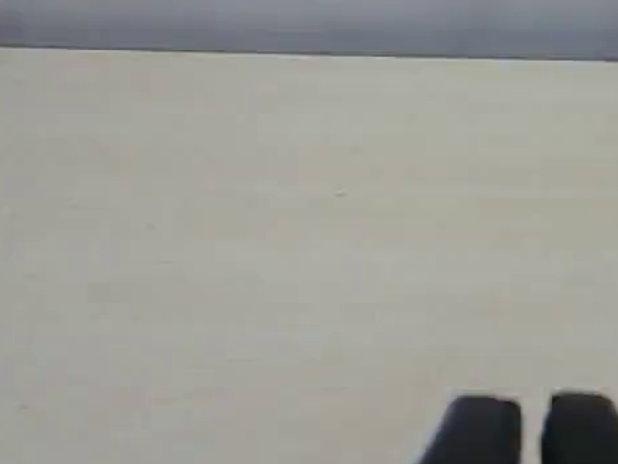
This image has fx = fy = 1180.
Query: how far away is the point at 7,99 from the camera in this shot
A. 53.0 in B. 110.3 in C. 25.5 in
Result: C.
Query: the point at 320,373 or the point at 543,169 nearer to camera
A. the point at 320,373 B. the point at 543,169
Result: A.
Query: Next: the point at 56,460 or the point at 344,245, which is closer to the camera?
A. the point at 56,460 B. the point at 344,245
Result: A.
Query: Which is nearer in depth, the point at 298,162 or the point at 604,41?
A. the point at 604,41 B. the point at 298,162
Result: B.
